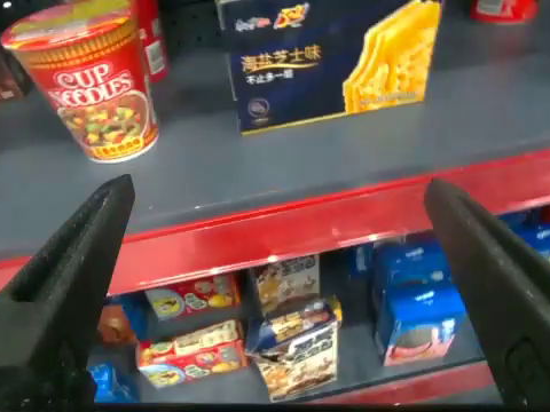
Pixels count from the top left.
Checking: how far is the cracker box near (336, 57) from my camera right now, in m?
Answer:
The camera is 0.288 m from the cracker box near (336, 57).
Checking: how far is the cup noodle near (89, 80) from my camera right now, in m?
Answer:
The camera is 0.243 m from the cup noodle near (89, 80).
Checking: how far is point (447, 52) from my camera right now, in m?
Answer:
The camera is 0.404 m from point (447, 52).
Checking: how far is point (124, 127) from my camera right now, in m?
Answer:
The camera is 0.277 m from point (124, 127).
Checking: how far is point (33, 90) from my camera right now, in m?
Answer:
The camera is 0.403 m from point (33, 90).
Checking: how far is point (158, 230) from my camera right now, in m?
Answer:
The camera is 0.242 m from point (158, 230).
